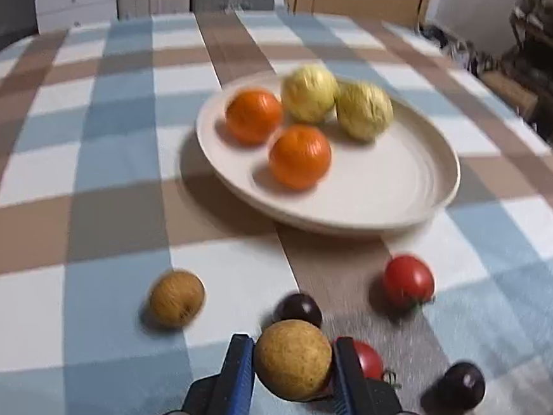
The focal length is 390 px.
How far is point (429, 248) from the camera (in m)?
0.251
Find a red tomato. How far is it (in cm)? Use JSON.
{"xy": [409, 282], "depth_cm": 20.0}
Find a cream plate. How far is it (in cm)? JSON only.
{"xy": [384, 185], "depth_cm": 28.3}
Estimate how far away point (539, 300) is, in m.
0.234
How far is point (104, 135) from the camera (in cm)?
28.7
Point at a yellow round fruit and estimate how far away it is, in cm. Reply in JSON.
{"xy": [307, 91], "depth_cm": 28.8}
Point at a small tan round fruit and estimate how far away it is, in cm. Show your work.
Position in the image: (293, 357)
Edges: (284, 398), (300, 320)
Size in the image = √((300 - 284)² + (398 - 320)²) = 80 px
Physical size ≈ 2.5 cm
Depth = focal length · physical size / size in the image = 390 · 2.5 / 80 = 12.2 cm
